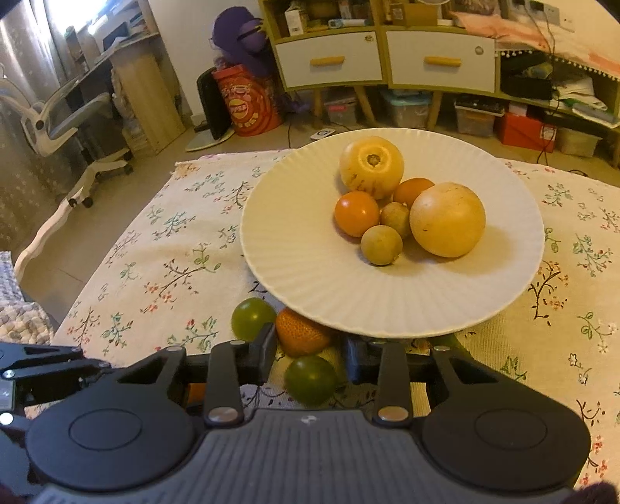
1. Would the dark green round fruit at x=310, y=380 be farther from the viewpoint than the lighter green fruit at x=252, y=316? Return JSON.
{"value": false}
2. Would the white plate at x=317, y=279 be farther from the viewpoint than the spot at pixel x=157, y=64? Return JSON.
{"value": false}
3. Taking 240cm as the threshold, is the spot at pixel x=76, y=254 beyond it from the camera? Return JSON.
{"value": false}
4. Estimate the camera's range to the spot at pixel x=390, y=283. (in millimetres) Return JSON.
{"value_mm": 163}
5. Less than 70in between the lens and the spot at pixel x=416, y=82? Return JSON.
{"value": true}
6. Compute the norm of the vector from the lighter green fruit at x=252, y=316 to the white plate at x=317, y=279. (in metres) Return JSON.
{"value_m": 0.044}
